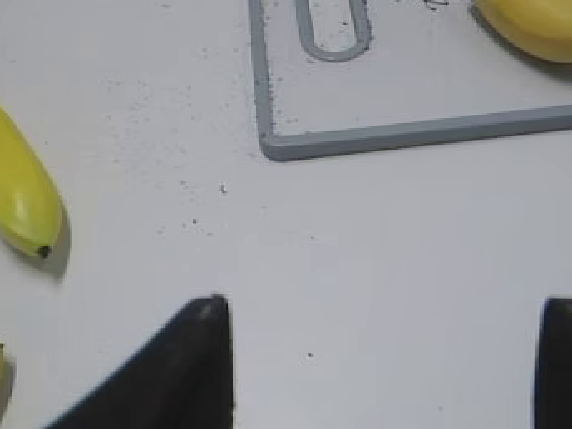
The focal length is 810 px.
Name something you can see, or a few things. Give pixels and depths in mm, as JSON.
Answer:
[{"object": "board", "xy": [333, 100], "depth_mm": 424}]

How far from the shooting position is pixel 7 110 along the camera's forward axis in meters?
0.45

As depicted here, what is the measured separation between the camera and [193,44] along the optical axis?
46.4cm

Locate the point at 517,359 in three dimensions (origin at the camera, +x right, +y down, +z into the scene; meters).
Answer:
(0.097, 0.061, 0.342)

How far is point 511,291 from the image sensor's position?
35.9cm

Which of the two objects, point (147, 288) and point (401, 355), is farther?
point (147, 288)

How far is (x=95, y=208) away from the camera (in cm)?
40.7

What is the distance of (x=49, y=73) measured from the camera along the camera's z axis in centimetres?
46.1

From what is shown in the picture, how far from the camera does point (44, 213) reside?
376 mm

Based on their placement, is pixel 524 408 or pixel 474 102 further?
pixel 474 102

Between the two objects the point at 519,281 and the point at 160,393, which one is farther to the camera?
the point at 519,281

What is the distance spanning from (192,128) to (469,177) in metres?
0.15

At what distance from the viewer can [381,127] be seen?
410 mm

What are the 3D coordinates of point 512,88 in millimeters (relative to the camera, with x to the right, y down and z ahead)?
(119, -66, 417)

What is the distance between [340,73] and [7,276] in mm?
190

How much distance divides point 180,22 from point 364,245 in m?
0.19

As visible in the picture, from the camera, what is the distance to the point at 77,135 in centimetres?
43.5

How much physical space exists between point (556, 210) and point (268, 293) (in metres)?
0.14
